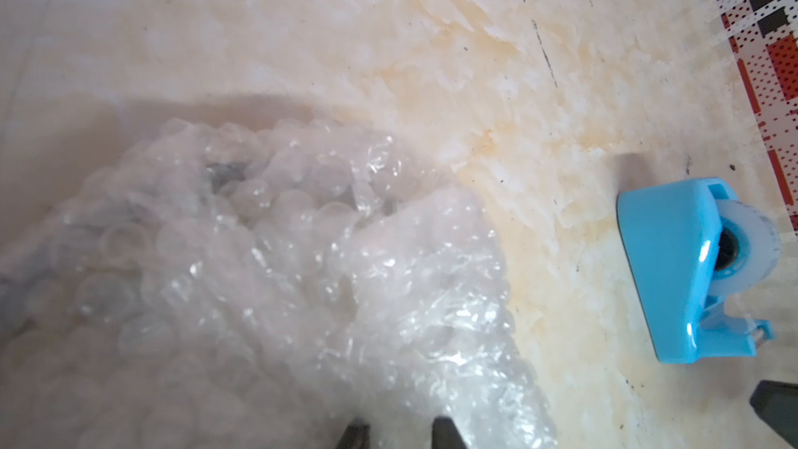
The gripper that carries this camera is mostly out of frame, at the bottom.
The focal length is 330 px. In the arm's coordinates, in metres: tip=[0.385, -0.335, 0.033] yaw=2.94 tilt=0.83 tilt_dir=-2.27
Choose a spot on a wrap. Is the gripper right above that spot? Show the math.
Wrap: pixel (276, 263)
Spot straight below the gripper: (393, 435)
Gap right in the image ≈ -0.036 m
Gap up in the image ≈ 0.043 m
Image right, in the arm's axes = (cos(yaw), sin(yaw)) = (cos(2.94), sin(2.94)) = (-0.980, 0.200)
Image up, in the arm's axes = (-sin(yaw), cos(yaw)) = (-0.200, -0.980)
Move = gap right × image right + gap up × image up = -0.036 × (-0.980, 0.200) + 0.043 × (-0.200, -0.980) = (0.027, -0.049) m
Target = tip + move = (0.385, -0.335) + (0.027, -0.049) = (0.412, -0.384) m
Length of the move = √(0.027² + (-0.049)²) = 0.056 m
Lined up (within 0.02 m)? 0.056 ≥ 0.02, so no
